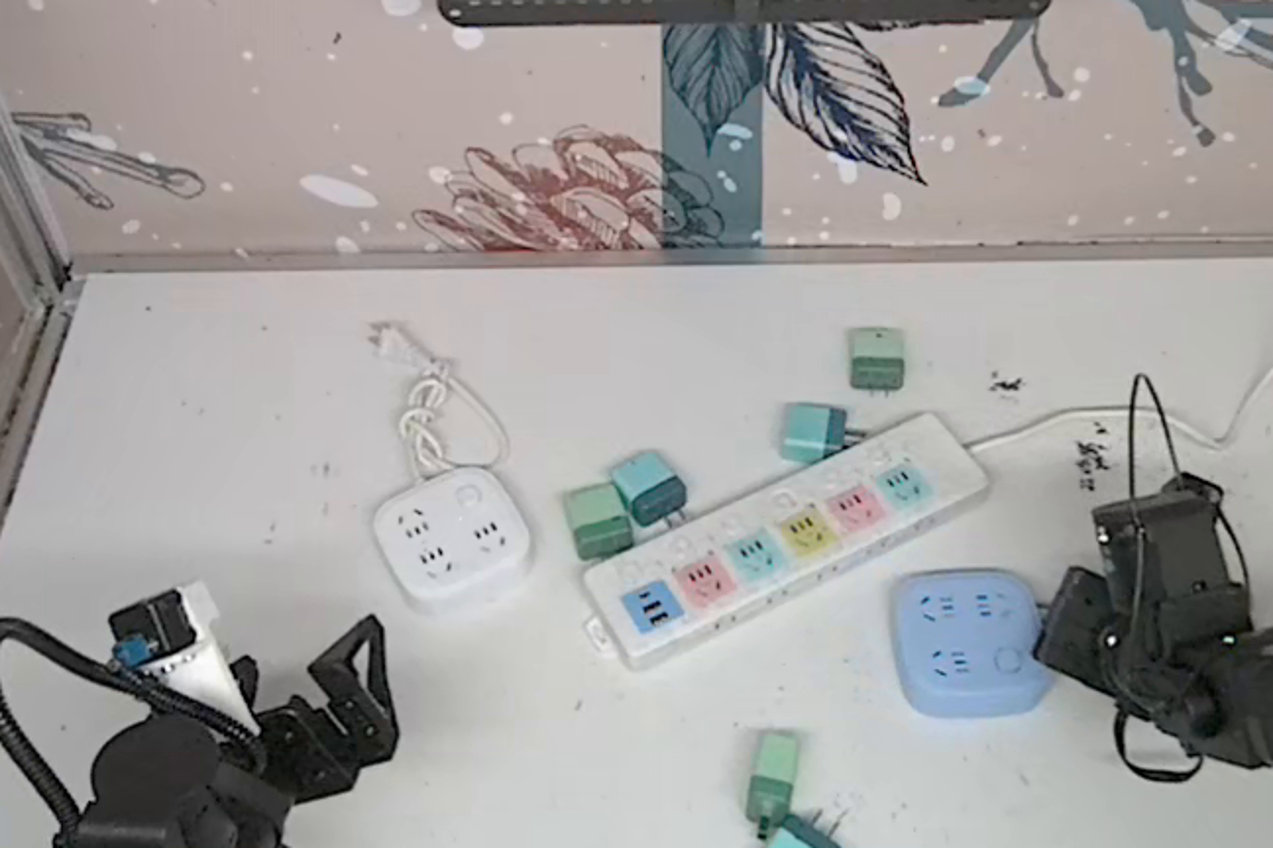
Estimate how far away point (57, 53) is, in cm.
111.6
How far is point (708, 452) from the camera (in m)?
1.095
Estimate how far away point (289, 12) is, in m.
1.098
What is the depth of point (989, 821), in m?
0.918
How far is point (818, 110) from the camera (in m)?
1.180
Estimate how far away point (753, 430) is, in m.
1.113
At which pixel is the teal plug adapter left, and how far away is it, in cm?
(653, 493), 105.1 cm
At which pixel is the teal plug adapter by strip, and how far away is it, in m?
(808, 432), 1.090 m
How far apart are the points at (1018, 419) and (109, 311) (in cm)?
76.0
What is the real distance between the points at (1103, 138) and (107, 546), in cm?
85.8
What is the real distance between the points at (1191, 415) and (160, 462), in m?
0.798
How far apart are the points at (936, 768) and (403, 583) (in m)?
0.385
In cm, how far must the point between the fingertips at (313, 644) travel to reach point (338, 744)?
9.8
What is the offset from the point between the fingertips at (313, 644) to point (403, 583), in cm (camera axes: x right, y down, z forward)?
2.9, -1.6, 14.5
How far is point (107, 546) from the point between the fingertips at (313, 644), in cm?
27.1
